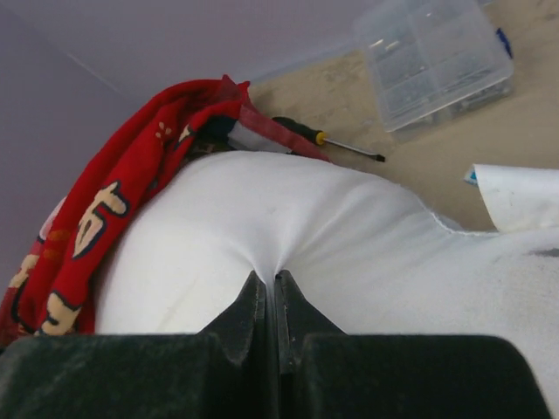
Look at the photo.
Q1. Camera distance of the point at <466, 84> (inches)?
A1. 15.1

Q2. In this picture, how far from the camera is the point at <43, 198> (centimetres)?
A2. 71.5

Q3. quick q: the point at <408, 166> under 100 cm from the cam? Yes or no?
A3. Yes.

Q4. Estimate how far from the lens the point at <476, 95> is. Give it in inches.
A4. 15.3

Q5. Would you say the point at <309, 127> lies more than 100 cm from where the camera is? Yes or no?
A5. No.

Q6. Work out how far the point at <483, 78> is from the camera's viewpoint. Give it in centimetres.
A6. 37.5

